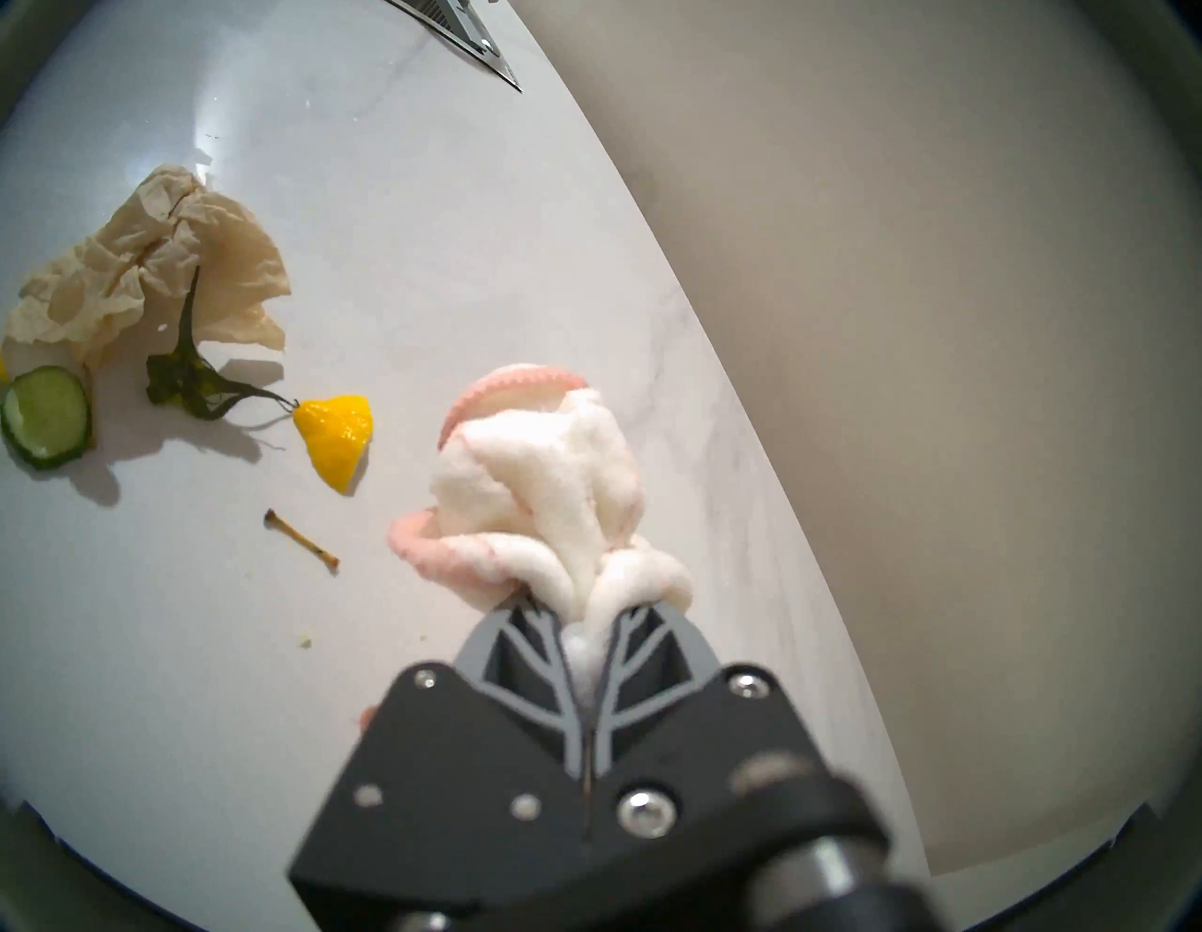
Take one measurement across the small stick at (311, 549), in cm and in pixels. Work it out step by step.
True size ≈ 2.8 cm
Edge pixels: (265, 515), (338, 569)
Apparent size = √((338 − 265)² + (569 − 515)²) = 91 px
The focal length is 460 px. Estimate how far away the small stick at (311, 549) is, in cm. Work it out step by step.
Depth = focal length × true size ÷ apparent size = 460 × 2.8 ÷ 91 = 14.2 cm
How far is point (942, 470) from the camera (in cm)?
70.4
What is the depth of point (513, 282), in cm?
31.9
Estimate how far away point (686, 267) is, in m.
0.89
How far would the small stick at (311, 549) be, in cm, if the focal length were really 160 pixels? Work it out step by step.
Depth = focal length × true size ÷ apparent size = 160 × 2.8 ÷ 91 = 4.9 cm
